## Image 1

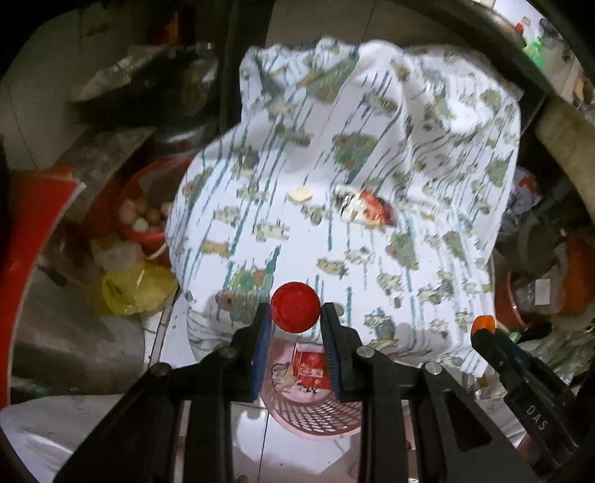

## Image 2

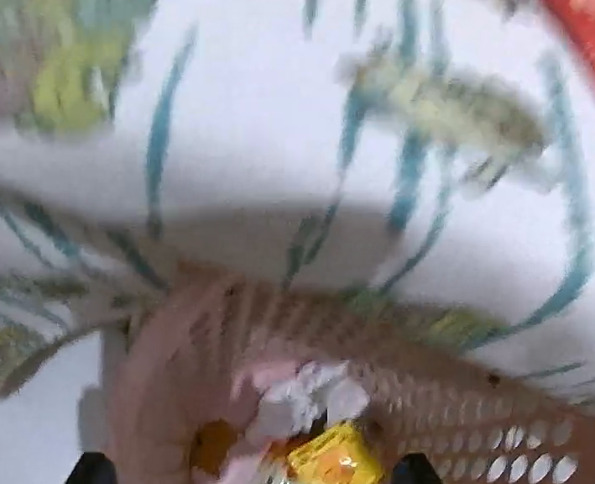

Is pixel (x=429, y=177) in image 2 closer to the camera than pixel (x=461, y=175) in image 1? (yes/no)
yes
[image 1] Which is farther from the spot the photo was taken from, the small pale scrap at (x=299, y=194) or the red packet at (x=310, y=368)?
red packet
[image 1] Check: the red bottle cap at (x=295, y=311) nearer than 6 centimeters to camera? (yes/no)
no
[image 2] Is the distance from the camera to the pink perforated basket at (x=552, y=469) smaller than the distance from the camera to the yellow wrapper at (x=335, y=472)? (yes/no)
yes
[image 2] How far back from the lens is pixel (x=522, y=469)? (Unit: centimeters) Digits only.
26.4
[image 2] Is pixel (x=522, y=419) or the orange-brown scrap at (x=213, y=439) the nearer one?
pixel (x=522, y=419)
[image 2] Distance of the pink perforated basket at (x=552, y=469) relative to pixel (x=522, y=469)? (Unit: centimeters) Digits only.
2.4
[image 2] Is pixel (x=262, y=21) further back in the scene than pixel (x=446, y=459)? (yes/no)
no
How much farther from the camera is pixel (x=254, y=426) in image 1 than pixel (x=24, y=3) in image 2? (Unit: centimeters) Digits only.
33.3
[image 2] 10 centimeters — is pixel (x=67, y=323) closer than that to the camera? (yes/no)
no
